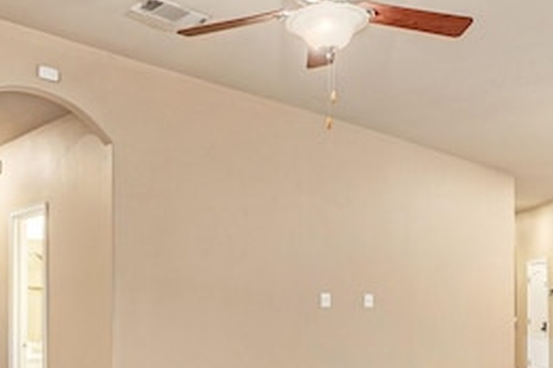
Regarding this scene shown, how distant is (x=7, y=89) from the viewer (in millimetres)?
4143

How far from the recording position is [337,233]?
6.09 metres

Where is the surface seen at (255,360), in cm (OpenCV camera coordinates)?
(-17, 144, 516)

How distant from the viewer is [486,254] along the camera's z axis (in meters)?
8.04

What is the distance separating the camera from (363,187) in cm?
643

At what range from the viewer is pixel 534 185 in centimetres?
932

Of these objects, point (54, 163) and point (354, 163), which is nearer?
point (54, 163)

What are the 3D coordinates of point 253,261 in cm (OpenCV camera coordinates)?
(-19, 64, 531)

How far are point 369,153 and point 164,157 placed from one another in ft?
7.96

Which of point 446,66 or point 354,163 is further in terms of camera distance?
point 354,163

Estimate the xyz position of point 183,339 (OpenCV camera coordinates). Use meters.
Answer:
(-0.69, 1.16, 4.73)

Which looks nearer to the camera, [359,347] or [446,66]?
[446,66]

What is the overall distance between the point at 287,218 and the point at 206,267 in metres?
0.98

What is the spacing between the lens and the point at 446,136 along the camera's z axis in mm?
6799

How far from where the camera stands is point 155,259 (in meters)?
4.68

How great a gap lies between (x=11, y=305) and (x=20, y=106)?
1.78 metres

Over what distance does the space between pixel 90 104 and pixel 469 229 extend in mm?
4931

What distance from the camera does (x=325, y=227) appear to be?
5971mm

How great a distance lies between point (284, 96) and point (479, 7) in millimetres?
1978

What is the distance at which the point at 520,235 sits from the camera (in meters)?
11.8

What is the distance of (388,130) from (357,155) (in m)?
0.45
